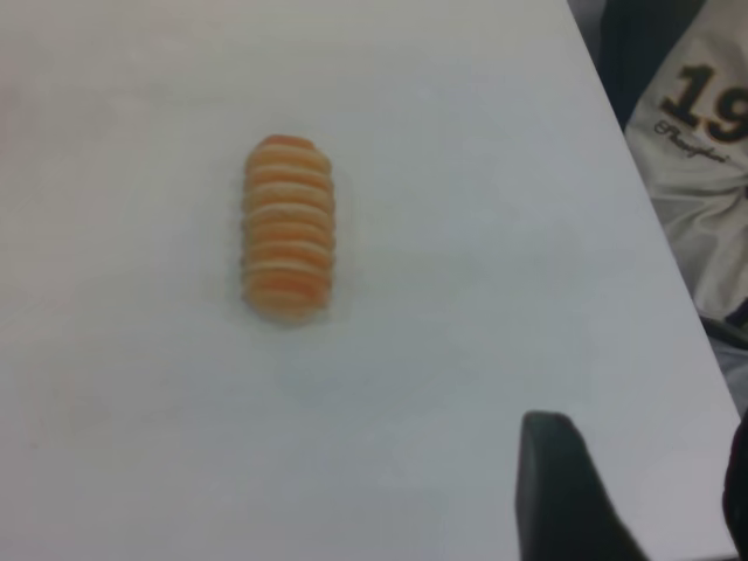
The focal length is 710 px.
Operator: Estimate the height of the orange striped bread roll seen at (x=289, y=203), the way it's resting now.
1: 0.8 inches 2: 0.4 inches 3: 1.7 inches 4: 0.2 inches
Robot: 3
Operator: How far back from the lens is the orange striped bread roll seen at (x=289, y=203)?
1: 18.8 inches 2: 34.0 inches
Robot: 1
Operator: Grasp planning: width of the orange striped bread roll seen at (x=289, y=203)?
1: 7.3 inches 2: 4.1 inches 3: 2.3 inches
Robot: 3
